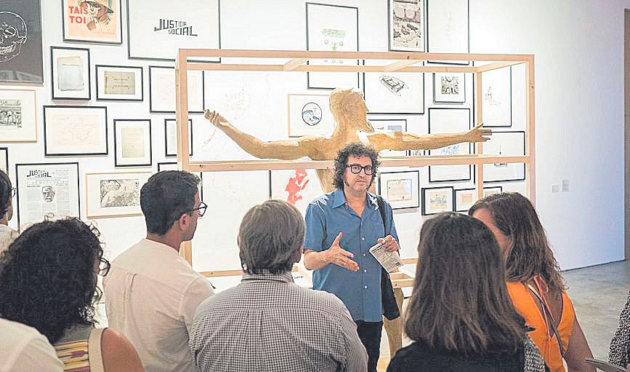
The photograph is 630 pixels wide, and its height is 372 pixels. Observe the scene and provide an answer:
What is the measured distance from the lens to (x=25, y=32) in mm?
4730

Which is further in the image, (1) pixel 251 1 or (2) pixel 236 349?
(1) pixel 251 1

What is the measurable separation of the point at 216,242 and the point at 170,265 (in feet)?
11.0

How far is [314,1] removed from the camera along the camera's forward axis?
580 centimetres

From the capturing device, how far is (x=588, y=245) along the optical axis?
763 cm

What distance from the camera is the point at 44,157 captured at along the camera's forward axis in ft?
15.9

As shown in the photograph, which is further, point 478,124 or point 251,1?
point 251,1

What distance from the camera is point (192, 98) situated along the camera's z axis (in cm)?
530

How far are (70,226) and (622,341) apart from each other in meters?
1.82

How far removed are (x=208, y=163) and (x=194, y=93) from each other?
77.8 inches

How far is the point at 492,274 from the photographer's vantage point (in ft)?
4.97

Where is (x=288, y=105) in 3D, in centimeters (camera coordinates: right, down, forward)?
(-23, -70, 569)

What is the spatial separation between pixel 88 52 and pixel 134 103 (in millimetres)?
506

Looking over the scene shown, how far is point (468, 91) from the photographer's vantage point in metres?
6.72

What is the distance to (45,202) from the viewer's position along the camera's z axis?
4863mm

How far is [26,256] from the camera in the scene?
1.49 meters

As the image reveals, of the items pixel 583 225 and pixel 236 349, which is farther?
pixel 583 225

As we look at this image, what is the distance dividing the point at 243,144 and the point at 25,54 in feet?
7.07

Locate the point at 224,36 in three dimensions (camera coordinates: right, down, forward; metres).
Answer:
(-0.75, -1.24, 5.44)

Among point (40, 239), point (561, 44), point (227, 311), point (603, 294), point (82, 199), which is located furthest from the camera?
point (561, 44)

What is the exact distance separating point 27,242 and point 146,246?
61cm

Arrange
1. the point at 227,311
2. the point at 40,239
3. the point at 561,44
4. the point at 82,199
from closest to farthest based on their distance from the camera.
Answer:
the point at 40,239 < the point at 227,311 < the point at 82,199 < the point at 561,44

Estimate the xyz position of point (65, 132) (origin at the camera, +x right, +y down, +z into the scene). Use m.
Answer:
(-1.87, -0.40, 4.91)
